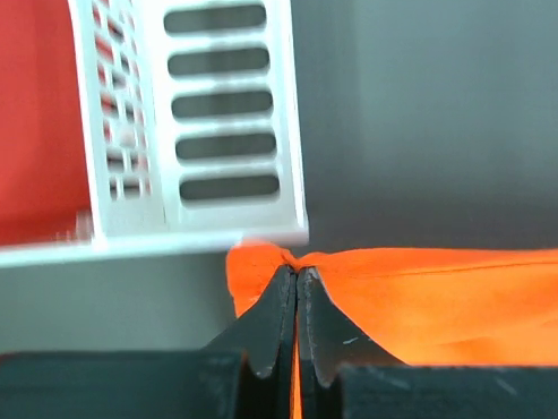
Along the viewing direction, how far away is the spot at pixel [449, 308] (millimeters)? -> Roughly 226 millimeters.
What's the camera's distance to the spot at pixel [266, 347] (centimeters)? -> Depth: 8.1 centimeters.
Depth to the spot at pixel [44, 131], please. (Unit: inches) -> I'd say 8.5 inches.
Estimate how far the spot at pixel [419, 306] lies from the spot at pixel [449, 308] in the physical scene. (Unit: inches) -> That's roughly 0.7 inches.
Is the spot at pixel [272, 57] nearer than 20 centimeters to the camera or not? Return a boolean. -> false
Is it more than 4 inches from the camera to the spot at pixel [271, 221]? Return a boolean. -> true
